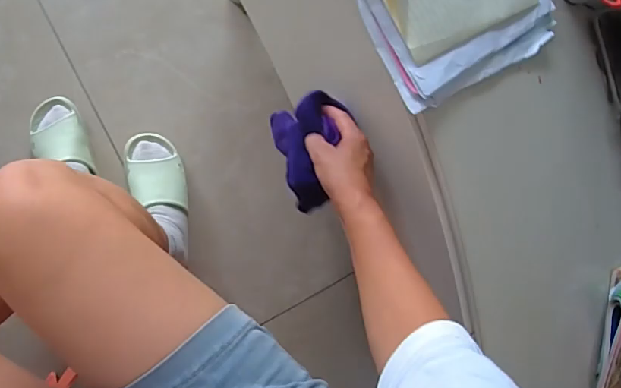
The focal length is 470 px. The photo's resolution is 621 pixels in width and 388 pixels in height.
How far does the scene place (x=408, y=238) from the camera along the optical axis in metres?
0.575

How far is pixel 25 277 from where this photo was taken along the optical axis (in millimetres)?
283

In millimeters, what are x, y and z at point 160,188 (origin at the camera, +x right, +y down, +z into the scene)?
(-227, -10, 690)

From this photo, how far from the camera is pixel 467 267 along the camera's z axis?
1.673 feet

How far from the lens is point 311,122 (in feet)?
1.801

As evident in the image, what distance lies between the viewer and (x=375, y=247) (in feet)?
1.456

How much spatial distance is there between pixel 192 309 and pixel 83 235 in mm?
107

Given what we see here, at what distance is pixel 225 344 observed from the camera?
363 millimetres

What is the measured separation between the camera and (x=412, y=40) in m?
0.436

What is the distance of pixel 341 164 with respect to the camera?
504 mm

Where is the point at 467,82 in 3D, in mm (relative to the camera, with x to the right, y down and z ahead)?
(175, -121, 480)

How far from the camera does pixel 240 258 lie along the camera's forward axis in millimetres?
818

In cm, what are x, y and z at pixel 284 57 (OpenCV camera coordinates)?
(-3.1, -20.6, 68.9)
